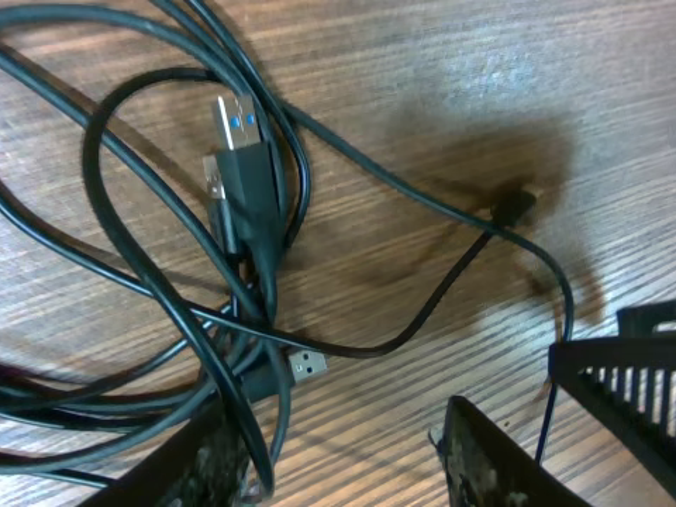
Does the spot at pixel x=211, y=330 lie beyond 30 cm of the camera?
no
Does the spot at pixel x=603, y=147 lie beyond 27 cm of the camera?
no
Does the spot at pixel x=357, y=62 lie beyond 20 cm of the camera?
no
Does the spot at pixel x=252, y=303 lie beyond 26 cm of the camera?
no
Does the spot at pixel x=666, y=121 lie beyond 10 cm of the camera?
yes
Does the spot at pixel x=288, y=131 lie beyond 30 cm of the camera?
no
